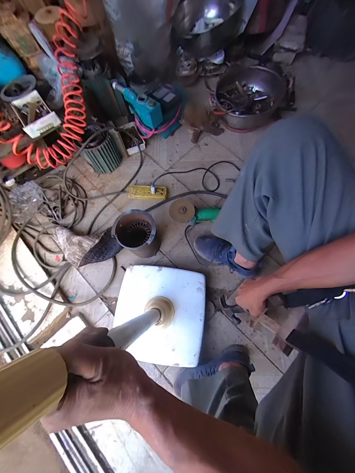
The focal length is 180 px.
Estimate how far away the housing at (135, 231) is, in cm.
68.7
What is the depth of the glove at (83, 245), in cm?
74.5
